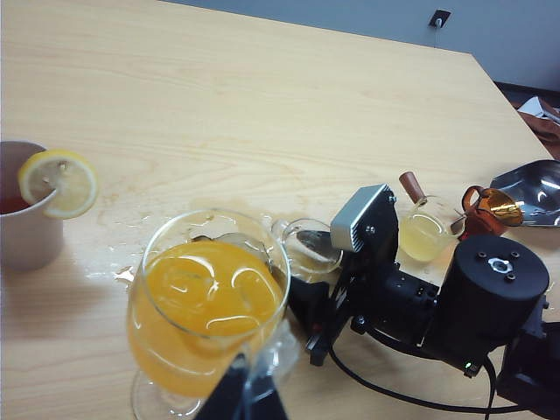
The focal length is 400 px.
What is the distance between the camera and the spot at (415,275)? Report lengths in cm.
Approximately 46.4 centimeters.
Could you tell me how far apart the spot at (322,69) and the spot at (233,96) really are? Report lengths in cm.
Approximately 19.5 centimeters.
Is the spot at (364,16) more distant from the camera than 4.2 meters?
No.
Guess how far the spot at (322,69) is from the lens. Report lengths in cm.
Approximately 68.3 centimeters.
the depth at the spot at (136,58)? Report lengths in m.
Approximately 0.561 meters.
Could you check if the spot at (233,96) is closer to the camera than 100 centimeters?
Yes.
